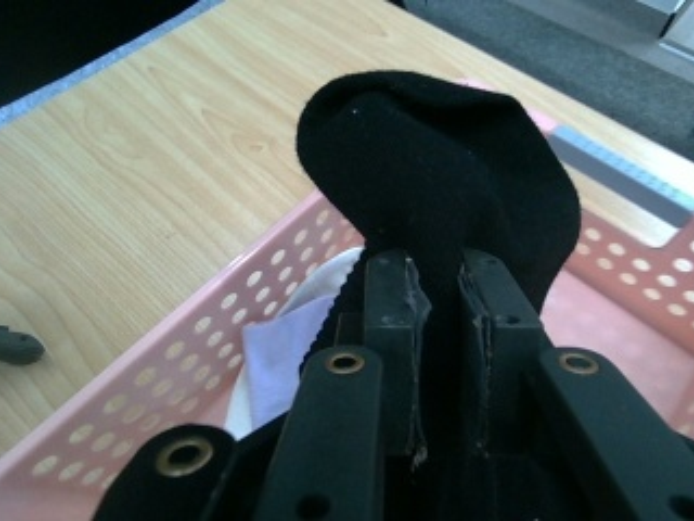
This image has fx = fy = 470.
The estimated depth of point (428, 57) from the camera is 39.5cm.
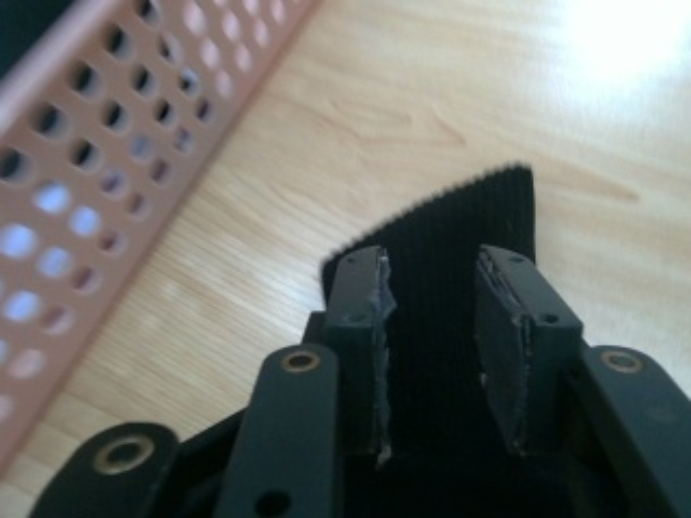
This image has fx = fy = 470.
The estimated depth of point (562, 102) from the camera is 19.6cm.
